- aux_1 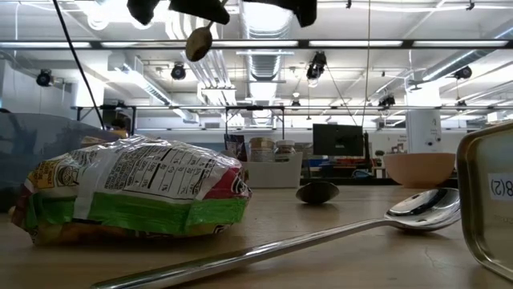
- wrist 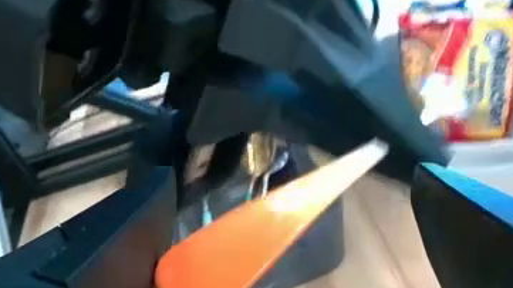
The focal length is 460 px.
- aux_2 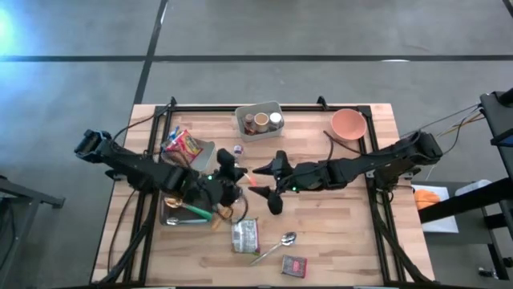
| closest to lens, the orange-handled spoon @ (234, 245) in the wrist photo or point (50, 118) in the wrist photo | the orange-handled spoon @ (234, 245) in the wrist photo |
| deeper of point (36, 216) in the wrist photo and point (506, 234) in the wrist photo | point (36, 216) in the wrist photo |
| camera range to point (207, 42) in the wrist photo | 15 centimeters |
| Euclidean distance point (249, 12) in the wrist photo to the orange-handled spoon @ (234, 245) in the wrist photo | 7 centimeters |
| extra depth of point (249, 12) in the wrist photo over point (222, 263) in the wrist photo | 3 centimeters |
